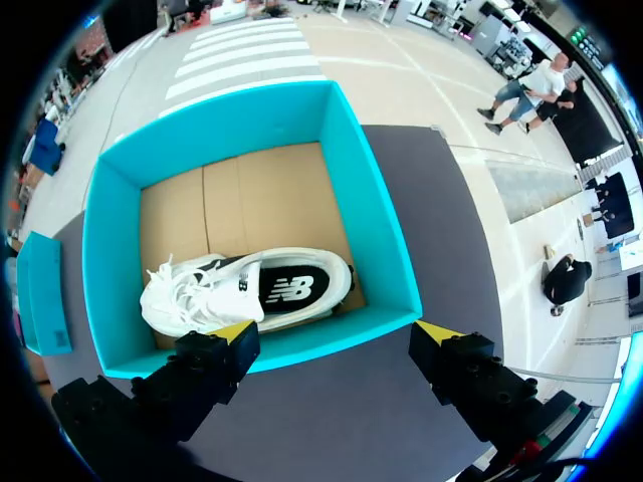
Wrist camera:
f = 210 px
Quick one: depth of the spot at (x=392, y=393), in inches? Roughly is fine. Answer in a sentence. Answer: From the viewpoint of this photo, the spot at (x=392, y=393) is 11 inches away.
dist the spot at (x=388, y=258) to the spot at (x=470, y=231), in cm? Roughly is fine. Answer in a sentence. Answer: As the crow flies, the spot at (x=388, y=258) to the spot at (x=470, y=231) is 29 centimeters.
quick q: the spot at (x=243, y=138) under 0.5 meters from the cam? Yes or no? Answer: Yes
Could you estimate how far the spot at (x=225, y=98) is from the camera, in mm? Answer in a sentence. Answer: Relative to the camera, the spot at (x=225, y=98) sits at a depth of 186 millimeters.
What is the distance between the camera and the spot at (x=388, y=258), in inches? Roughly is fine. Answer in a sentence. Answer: Along the camera's viewing axis, the spot at (x=388, y=258) is 8 inches out.
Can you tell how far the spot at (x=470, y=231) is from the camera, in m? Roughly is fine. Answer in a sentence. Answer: The range from the camera to the spot at (x=470, y=231) is 0.38 meters.
